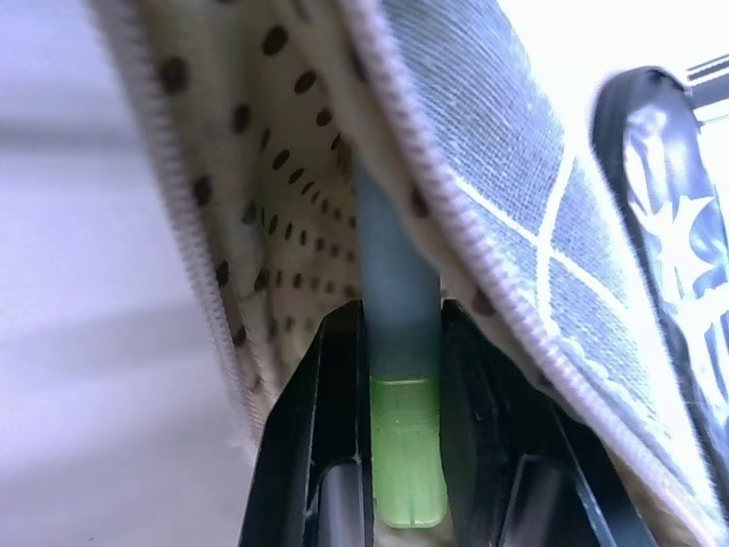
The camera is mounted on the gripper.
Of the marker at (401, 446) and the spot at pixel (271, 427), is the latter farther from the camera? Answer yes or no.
no

